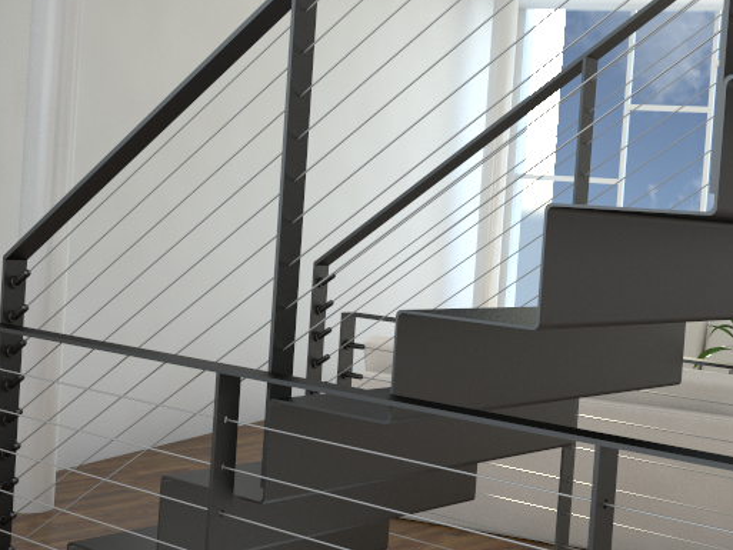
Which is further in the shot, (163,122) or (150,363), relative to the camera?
(150,363)

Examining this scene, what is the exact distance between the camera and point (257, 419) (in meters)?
5.71

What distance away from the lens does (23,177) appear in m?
3.84

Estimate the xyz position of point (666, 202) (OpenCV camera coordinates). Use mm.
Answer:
(1949, -473, 8123)

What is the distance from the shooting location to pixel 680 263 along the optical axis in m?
1.98

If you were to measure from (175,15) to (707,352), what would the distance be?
2487 mm

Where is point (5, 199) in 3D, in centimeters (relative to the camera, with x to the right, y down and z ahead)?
(-115, -24, 411)

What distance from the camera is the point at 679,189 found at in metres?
8.08

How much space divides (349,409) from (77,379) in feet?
9.05

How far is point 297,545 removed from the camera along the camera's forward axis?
2.81 meters

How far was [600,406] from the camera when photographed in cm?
375

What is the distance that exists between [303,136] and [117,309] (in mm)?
2816

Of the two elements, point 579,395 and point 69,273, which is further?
point 69,273

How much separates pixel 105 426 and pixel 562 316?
3240 mm

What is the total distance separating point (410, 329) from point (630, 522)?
2090mm

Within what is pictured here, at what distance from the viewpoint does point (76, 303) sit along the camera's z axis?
4477 millimetres

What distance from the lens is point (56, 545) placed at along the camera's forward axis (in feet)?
11.6

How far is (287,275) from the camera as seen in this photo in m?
2.02

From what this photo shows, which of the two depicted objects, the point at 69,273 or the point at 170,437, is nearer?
the point at 69,273

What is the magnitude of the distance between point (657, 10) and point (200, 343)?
3059 millimetres

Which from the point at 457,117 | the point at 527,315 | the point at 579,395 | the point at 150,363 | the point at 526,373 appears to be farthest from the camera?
the point at 457,117

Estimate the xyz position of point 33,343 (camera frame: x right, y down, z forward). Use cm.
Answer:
(-99, 20, 383)

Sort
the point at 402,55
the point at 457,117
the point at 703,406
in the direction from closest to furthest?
the point at 703,406 → the point at 402,55 → the point at 457,117
